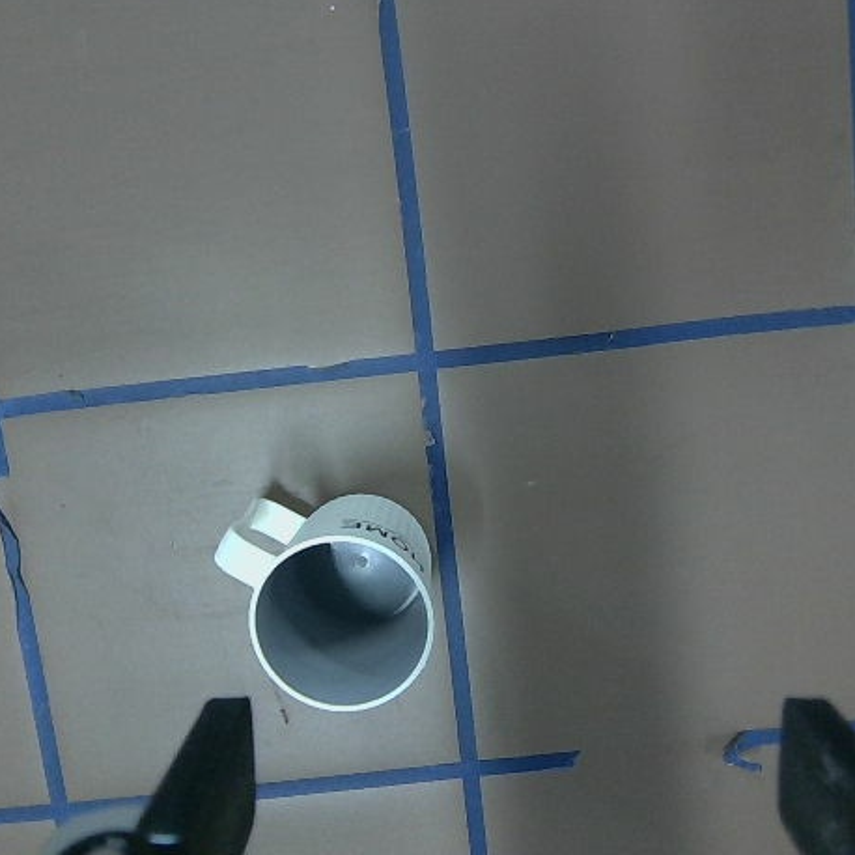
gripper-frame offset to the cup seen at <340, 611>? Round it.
Left: 7 cm, then down: 8 cm, then forward: 29 cm
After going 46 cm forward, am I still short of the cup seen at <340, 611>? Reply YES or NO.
NO
